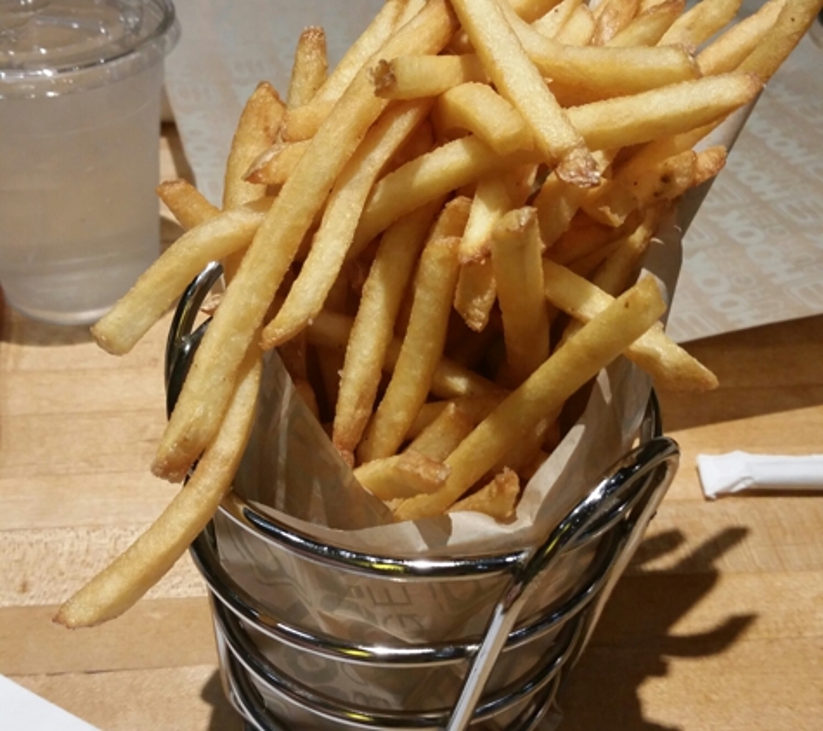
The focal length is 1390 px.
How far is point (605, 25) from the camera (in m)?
0.326
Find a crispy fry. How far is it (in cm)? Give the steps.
Pixel: (172, 518)
Edges: (89, 626), (259, 352)
Size in the image = √((259 - 89)² + (626 - 352)²) = 322 px
Actual size ≈ 6.6 cm
Distance from the camera = focal length · actual size / size in the image = 1390 · 6.6 / 322 = 28.5 cm
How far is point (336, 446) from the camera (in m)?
0.302
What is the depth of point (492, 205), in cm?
29.1
